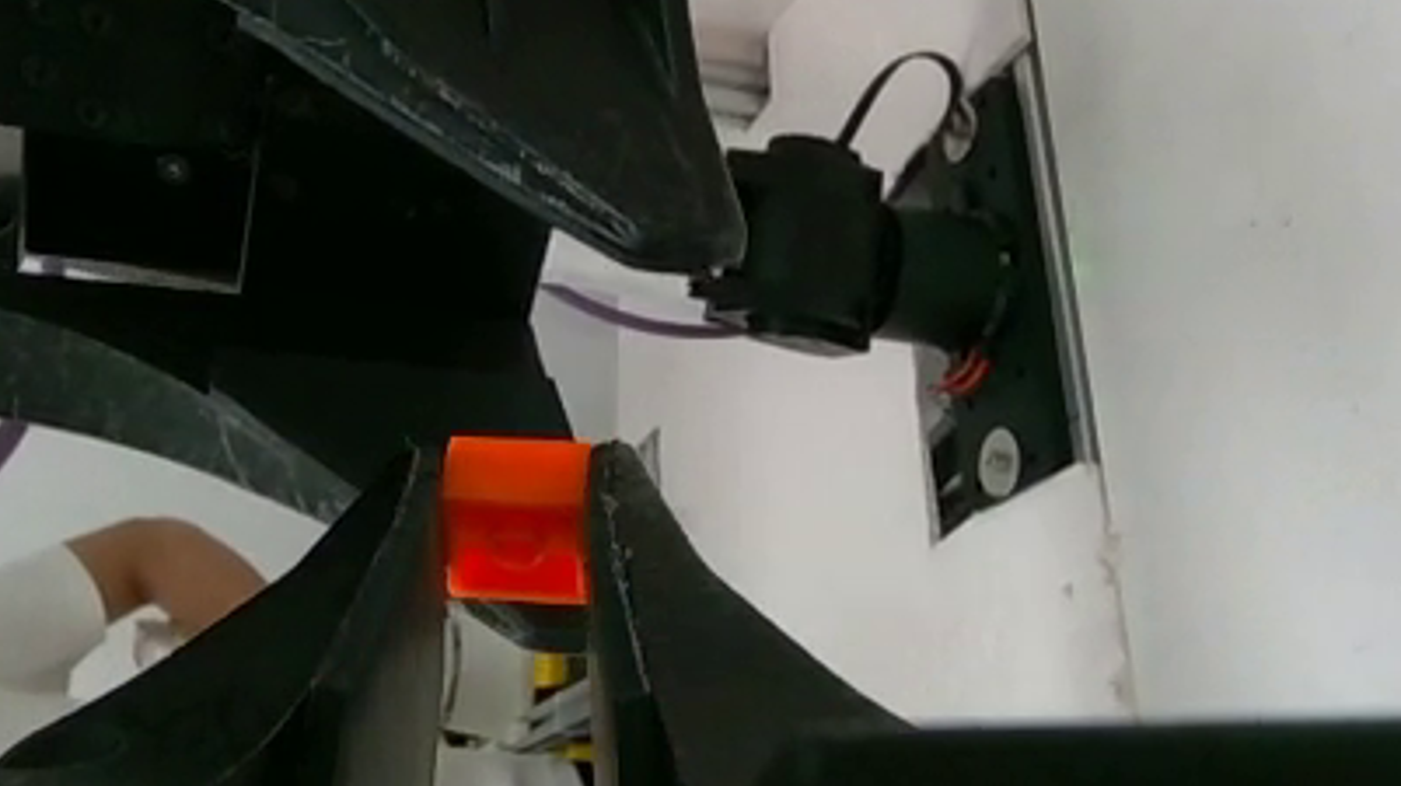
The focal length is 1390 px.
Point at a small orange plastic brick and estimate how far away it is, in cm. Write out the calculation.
Location: (511, 494)
Edge pixels: (513, 599), (517, 441)
Apparent size = √((517 − 513)² + (599 − 441)²) = 158 px
True size ≈ 1.7 cm
Distance from the camera = focal length × true size / apparent size = 1390 × 1.7 / 158 = 15.0 cm
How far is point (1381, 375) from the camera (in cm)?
41.6
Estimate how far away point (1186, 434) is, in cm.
49.7
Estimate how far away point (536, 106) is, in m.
0.156
